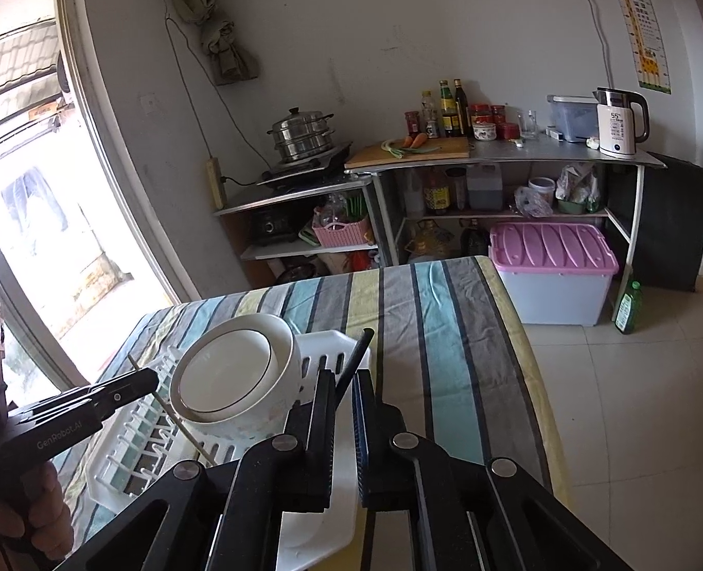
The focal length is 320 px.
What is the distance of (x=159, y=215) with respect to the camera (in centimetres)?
105.9

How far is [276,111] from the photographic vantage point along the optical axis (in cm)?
142.5

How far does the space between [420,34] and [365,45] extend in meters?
0.26

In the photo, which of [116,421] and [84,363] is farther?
[84,363]

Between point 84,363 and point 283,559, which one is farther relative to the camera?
point 84,363

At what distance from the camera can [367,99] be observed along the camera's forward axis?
128.8 centimetres

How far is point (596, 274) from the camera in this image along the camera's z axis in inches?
35.78

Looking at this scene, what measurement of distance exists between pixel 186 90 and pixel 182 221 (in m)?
0.62

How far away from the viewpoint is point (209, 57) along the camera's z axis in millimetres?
1166

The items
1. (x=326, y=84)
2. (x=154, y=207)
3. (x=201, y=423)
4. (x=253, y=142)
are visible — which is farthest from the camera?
(x=253, y=142)

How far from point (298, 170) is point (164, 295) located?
83.1 cm

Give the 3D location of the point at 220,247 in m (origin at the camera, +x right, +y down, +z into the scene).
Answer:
(-0.599, -0.178, 1.363)

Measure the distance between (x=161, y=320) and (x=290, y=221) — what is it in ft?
2.96

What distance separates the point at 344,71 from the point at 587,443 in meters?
1.77

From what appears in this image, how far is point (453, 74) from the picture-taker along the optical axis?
110.3cm

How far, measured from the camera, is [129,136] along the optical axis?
882 mm

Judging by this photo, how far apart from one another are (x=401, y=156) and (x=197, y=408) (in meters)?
0.94

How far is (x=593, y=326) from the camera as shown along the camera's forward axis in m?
1.06

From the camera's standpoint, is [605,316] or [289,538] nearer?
[289,538]

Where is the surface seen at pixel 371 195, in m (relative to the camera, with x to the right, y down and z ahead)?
(0.072, -0.321, 1.103)

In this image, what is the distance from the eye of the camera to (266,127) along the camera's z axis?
1488 mm

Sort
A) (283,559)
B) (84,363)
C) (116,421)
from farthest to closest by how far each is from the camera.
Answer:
(84,363) → (116,421) → (283,559)

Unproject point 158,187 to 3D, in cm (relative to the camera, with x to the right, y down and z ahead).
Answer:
(-75.2, -39.6, 103.6)
